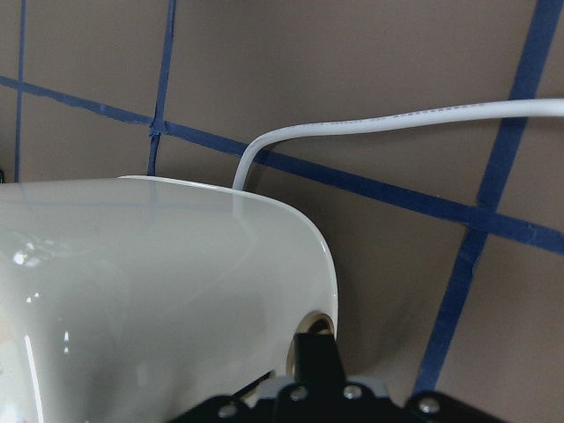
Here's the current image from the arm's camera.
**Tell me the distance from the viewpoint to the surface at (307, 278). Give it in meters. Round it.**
About 0.20 m.

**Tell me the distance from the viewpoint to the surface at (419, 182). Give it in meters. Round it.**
About 0.21 m.

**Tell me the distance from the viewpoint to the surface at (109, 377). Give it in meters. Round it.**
About 0.12 m.

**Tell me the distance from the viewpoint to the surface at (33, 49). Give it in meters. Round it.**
About 0.43 m.

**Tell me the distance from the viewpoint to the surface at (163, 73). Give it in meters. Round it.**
About 0.31 m.

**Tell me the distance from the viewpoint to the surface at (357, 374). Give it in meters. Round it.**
About 0.24 m.

